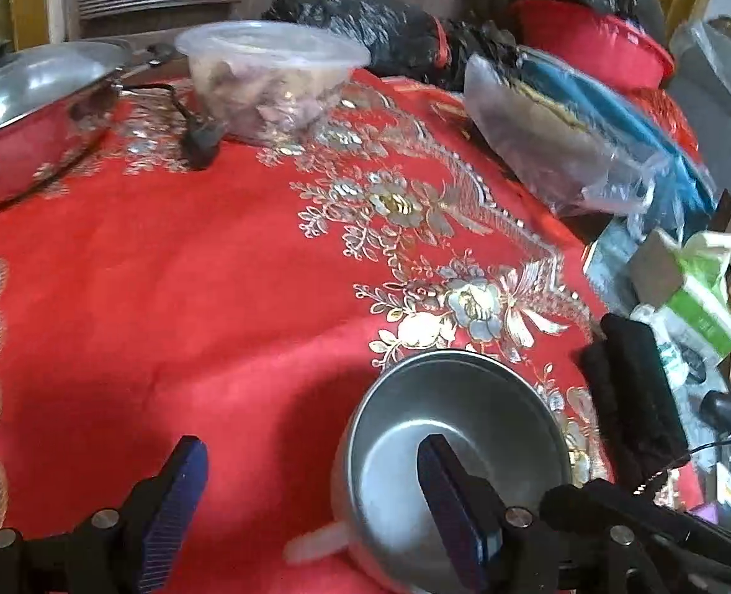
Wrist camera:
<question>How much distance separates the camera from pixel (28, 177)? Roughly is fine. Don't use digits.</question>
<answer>seven inches</answer>
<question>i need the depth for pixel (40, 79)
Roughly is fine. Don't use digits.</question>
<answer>nine inches</answer>
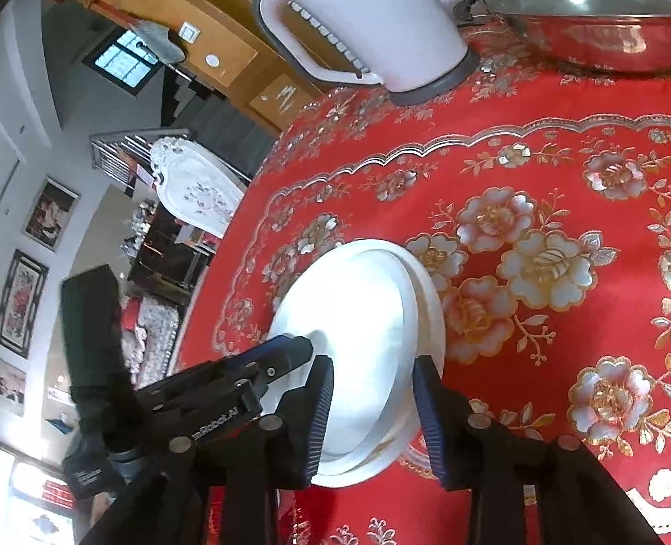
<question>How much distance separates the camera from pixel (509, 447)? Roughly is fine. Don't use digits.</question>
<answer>two inches</answer>
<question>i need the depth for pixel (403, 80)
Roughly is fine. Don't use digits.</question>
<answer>twelve inches</answer>
